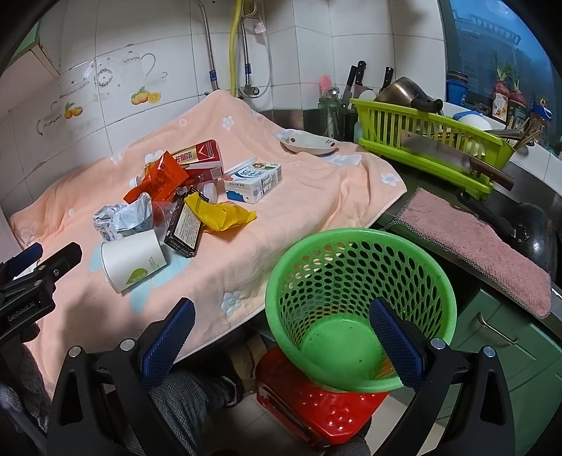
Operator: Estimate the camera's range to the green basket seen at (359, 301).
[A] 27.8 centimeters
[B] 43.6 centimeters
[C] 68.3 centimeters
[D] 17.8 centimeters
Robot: [B]
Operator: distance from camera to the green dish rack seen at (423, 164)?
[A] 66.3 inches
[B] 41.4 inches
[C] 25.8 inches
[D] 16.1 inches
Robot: [D]
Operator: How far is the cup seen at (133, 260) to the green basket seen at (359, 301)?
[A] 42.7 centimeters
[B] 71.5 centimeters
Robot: [A]
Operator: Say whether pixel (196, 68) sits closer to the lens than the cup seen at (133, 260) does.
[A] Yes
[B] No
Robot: [B]
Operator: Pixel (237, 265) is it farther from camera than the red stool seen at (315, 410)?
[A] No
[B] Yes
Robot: [A]
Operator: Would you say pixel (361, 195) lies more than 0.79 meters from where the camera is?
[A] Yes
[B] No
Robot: [B]
